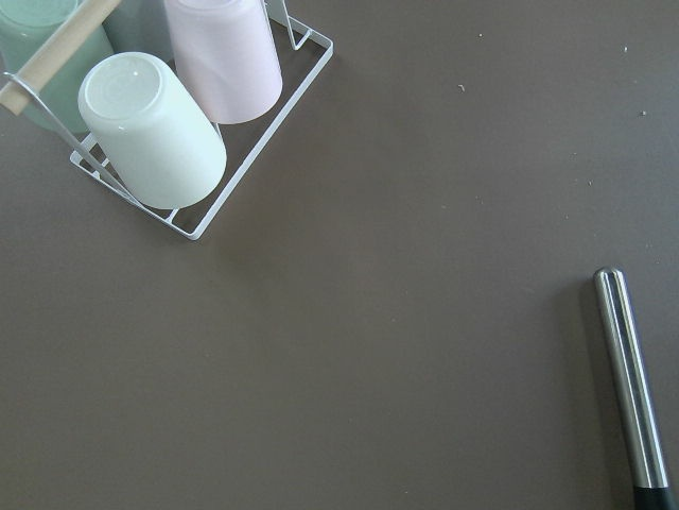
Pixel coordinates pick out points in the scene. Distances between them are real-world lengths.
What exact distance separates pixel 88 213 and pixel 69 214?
1.7 centimetres

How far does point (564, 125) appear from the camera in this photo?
46.9 cm

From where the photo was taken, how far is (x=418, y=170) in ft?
1.484

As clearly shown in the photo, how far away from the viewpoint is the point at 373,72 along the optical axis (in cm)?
47.7

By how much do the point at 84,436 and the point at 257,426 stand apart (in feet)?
0.442

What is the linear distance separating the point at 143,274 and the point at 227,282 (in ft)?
0.234

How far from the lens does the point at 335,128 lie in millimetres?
461

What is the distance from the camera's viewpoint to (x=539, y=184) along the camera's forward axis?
1.486 feet

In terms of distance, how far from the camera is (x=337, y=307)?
1.371 ft

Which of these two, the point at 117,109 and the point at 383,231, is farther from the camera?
the point at 383,231

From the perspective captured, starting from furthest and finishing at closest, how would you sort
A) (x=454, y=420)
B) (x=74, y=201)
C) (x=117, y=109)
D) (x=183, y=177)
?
1. (x=74, y=201)
2. (x=454, y=420)
3. (x=183, y=177)
4. (x=117, y=109)

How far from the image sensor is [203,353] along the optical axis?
40.4 centimetres

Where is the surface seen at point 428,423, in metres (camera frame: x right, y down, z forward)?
(0.071, 0.133, 0.396)

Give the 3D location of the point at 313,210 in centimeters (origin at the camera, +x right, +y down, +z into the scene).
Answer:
(-2.4, -4.2, 43.9)

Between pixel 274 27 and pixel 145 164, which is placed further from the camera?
pixel 274 27

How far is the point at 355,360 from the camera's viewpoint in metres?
0.407

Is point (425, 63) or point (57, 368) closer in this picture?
point (57, 368)

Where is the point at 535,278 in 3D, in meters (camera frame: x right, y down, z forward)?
(0.170, 0.018, 0.430)

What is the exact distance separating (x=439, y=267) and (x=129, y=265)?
266 millimetres

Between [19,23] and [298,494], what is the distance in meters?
0.368

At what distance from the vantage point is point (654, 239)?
443mm

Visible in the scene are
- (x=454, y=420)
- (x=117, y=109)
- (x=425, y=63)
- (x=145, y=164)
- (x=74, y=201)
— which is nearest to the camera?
(x=117, y=109)

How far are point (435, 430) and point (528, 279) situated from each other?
0.498 ft
